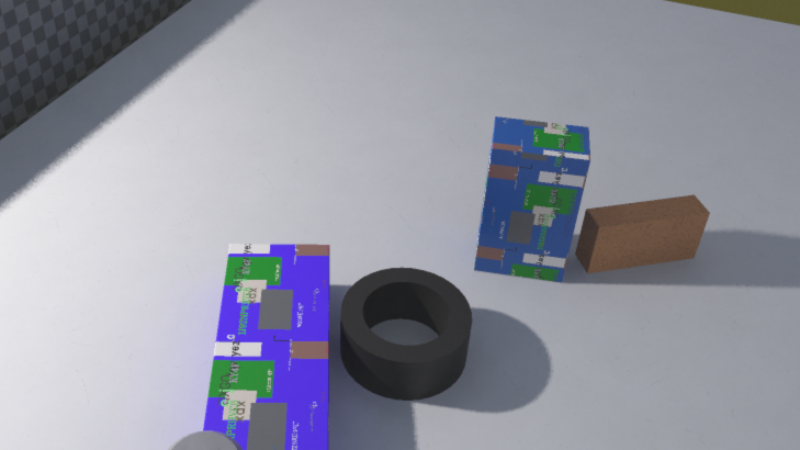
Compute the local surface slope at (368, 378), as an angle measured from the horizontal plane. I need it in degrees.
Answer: Around 90°.
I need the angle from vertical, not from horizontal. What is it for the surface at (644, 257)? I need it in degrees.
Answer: Around 0°.
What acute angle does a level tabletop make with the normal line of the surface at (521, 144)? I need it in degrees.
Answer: Around 90°.
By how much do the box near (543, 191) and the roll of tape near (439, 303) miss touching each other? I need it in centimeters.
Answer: Around 7.3cm.
